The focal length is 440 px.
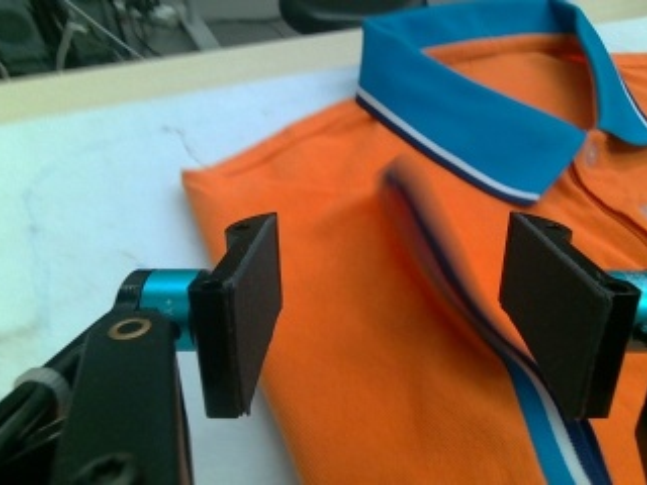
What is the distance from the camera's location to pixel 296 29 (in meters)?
0.912

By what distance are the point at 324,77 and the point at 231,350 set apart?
233 millimetres

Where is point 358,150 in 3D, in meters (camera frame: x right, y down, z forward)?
(0.019, -0.047, 0.226)

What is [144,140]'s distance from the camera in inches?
9.03

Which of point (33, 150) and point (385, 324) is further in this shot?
point (33, 150)

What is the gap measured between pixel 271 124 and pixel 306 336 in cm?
13.1

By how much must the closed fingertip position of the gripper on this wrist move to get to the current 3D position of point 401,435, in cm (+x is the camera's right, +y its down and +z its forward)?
(0.7, 5.4, 2.6)

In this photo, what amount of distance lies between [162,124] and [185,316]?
0.609ft

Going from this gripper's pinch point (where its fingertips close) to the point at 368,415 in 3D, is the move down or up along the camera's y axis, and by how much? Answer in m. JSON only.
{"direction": "down", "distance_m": 0.049}

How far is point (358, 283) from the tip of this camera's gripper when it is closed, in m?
0.062

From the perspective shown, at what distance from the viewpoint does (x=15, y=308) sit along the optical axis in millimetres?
167

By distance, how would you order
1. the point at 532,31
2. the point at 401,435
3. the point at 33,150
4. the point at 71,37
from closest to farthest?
the point at 401,435, the point at 33,150, the point at 532,31, the point at 71,37

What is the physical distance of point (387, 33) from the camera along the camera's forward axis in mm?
238

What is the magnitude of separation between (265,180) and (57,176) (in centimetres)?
9.6

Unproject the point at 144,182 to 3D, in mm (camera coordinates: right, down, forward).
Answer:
(-83, -28, 210)

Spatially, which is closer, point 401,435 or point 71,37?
point 401,435

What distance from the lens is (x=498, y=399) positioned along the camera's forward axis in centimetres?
14.2

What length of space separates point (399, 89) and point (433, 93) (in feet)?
0.061

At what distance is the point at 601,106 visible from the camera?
230mm

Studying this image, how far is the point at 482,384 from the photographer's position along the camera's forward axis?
145mm

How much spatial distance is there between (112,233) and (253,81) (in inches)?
5.15

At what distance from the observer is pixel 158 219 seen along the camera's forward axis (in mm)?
197

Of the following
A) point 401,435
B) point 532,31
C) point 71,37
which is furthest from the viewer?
point 71,37

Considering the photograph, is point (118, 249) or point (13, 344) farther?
point (118, 249)

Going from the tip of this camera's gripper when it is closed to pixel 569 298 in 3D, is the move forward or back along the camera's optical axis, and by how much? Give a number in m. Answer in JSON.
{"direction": "back", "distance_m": 0.032}

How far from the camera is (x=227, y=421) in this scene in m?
0.144

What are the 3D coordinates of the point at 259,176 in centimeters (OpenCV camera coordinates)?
(-2.9, -3.1, 20.9)
